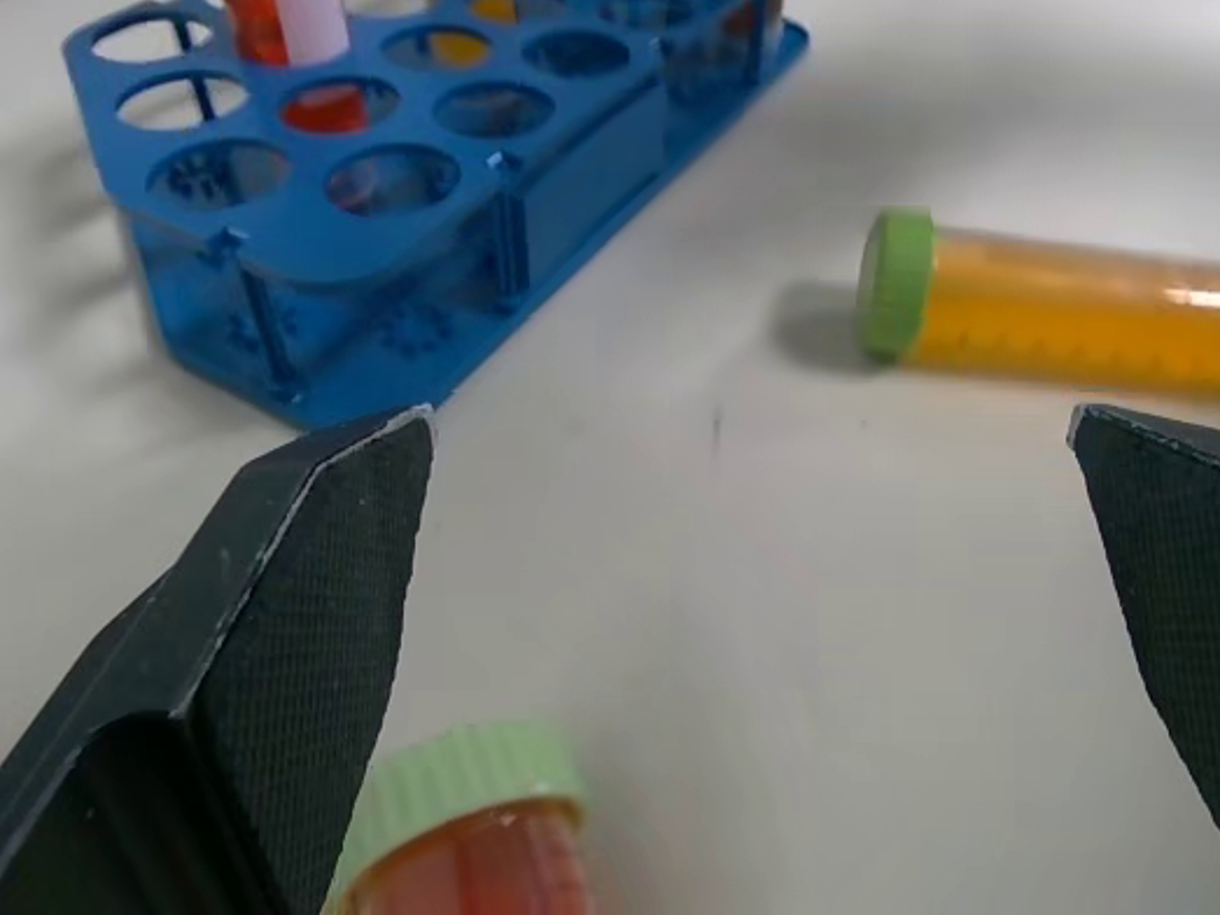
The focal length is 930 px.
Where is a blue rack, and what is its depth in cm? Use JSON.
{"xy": [334, 274], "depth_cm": 17.6}
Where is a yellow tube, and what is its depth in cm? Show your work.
Pixel: (966, 302)
Edges: (1114, 385), (1137, 254)
Apparent size = √((1137 - 1114)² + (385 - 254)²) = 133 px
Physical size ≈ 3.1 cm
Distance from the camera = focal length × physical size / apparent size = 930 × 3.1 / 133 = 21.7 cm
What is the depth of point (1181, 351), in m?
0.210
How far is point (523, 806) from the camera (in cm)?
12.3
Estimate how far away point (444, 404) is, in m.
0.210
